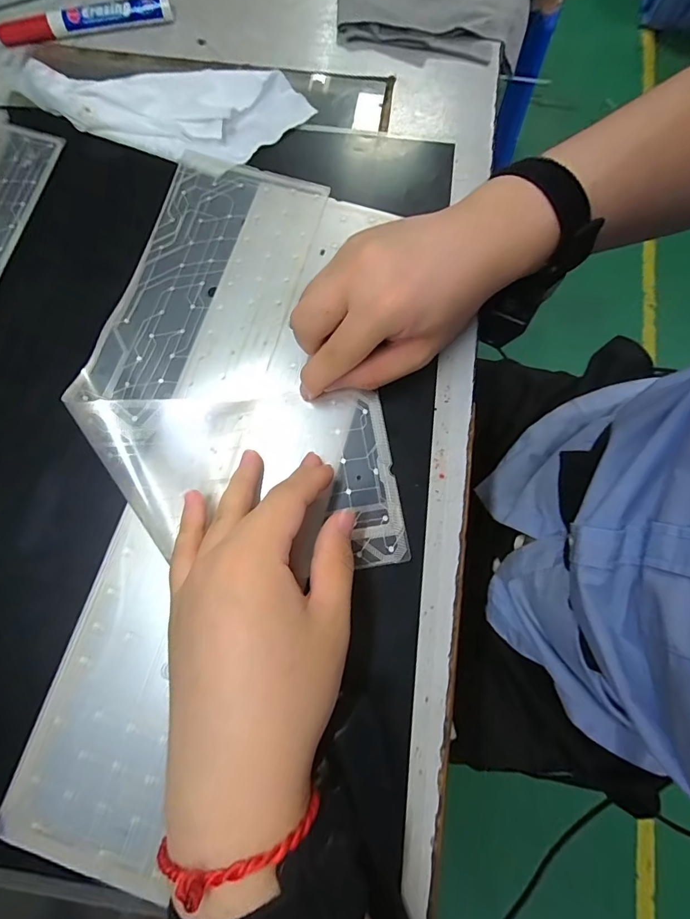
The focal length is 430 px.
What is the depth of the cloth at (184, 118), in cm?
31.6
